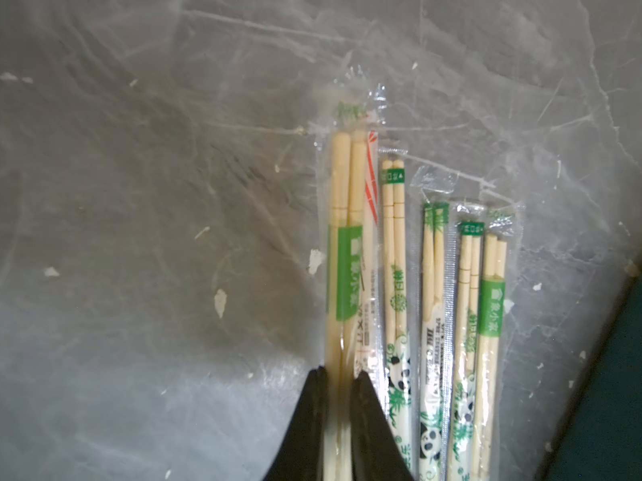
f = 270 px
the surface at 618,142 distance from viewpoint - 14cm.
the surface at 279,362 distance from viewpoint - 12cm.
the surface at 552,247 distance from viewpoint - 14cm.
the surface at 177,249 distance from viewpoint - 11cm.
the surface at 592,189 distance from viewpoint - 14cm.
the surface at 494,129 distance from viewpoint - 13cm.
